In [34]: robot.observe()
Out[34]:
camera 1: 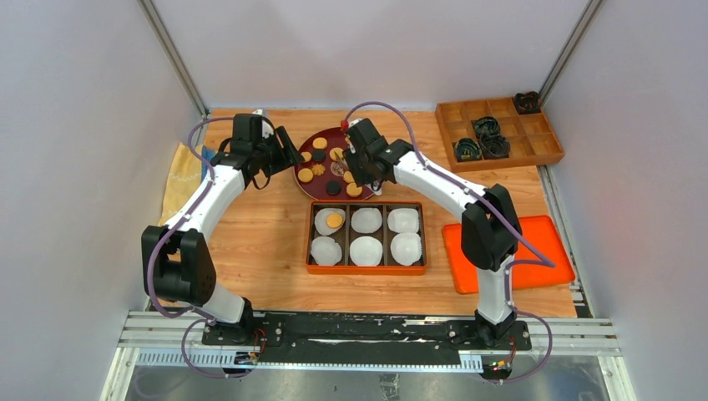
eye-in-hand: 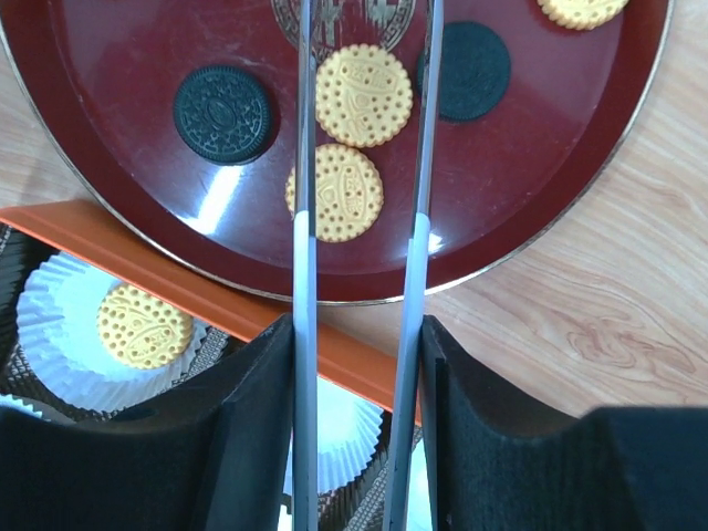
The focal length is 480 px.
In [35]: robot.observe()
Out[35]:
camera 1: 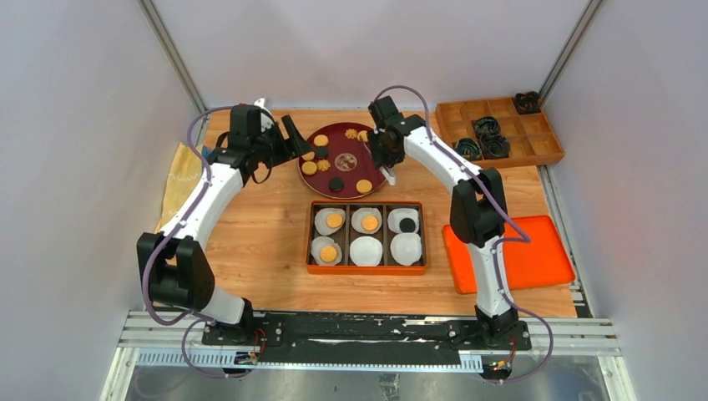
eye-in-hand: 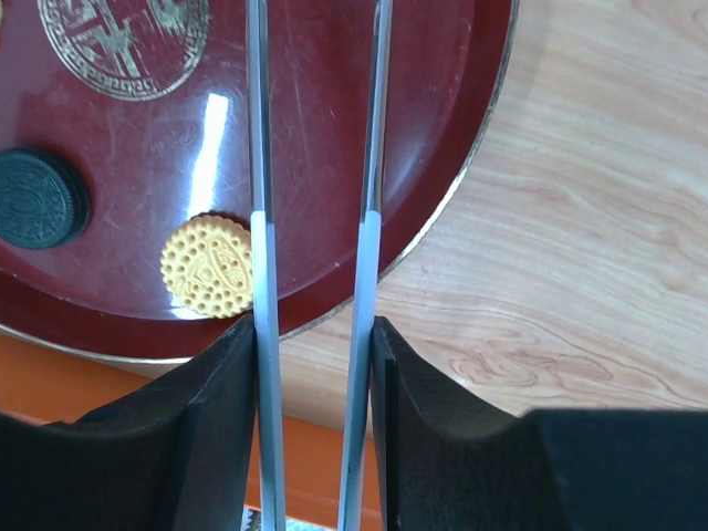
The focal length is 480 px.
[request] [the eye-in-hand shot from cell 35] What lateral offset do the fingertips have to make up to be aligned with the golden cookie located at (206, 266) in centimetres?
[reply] 5.3 cm to the left
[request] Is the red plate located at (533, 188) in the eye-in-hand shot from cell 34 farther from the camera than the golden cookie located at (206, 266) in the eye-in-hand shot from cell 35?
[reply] Yes
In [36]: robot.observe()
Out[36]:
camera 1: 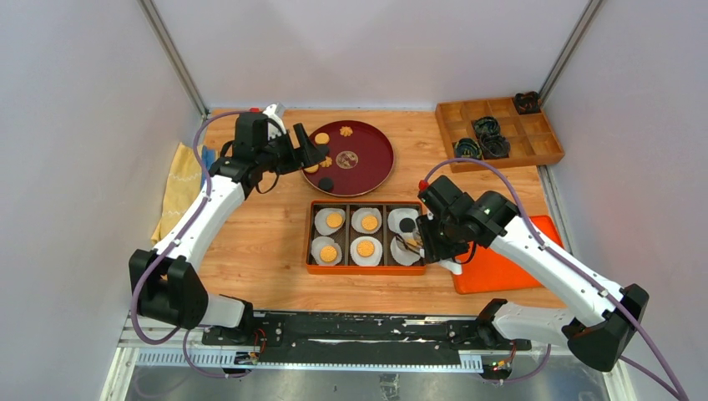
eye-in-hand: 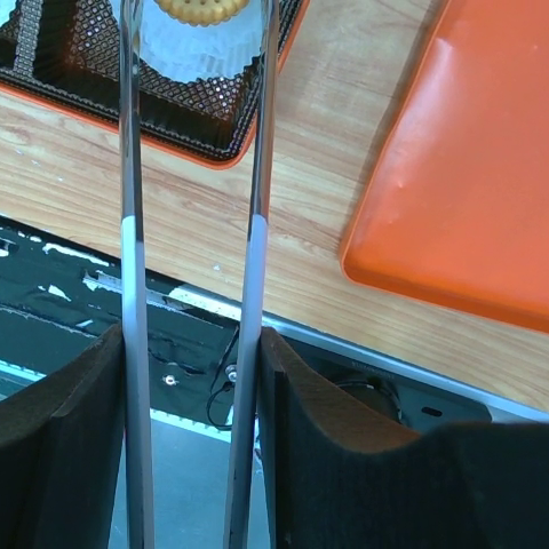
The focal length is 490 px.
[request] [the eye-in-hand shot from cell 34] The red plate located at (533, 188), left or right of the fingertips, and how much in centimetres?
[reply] 8.8 cm to the right
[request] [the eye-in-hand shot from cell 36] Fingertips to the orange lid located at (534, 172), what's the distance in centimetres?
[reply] ~23.1 cm
